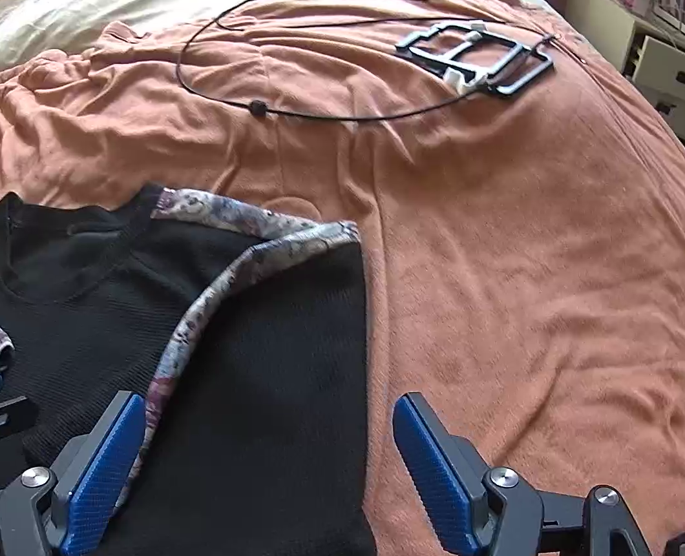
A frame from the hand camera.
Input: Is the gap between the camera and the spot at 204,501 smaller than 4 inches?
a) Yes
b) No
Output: b
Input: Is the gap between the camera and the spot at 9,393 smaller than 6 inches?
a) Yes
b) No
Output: b
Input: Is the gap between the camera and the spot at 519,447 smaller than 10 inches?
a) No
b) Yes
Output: b
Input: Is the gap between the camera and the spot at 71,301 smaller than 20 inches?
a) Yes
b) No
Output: a
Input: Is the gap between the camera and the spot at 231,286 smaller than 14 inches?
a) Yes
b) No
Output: a
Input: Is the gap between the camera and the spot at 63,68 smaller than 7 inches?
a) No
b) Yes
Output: a
